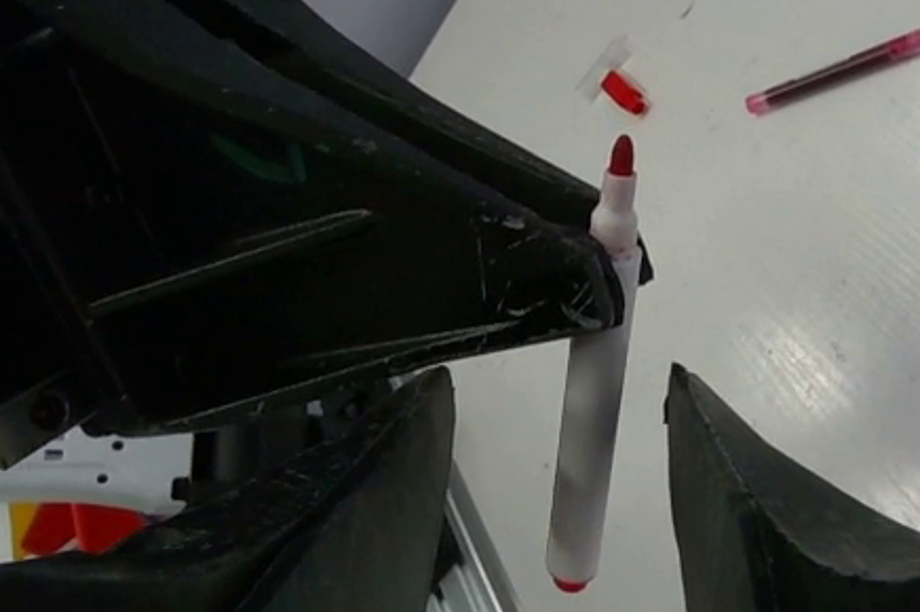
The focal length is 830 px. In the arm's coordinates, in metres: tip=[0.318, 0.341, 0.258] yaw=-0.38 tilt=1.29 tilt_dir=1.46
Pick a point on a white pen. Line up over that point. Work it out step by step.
White pen: at (596, 374)
Going straight down, the gripper lands at: (555, 387)
Error right in the picture ≈ 0.020 m
Error up in the picture ≈ -0.003 m
Picture right, in the arm's axes = (cos(yaw), sin(yaw)) = (cos(-0.38), sin(-0.38)) = (0.929, -0.371)
Picture up, in the arm's axes = (-sin(yaw), cos(yaw)) = (0.371, 0.929)
Move = error right × picture right + error up × picture up = 0.020 × (0.929, -0.371) + (-0.003) × (0.371, 0.929) = (0.017, -0.010) m
Goal = tip + move = (0.318, 0.341) + (0.017, -0.010) = (0.335, 0.331) m
Distance to move = √(0.017² + (-0.010)²) = 0.01972 m
Lined up already (within 0.02 m)? 0.01972 < 0.02, so yes
